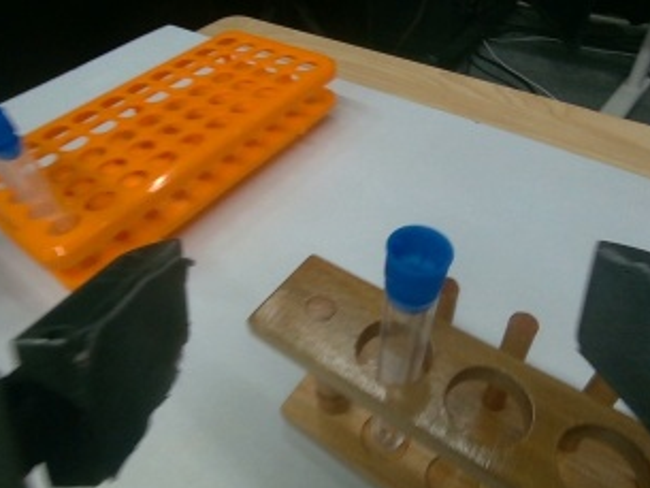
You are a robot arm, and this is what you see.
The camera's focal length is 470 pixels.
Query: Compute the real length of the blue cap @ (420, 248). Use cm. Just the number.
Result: 2.0
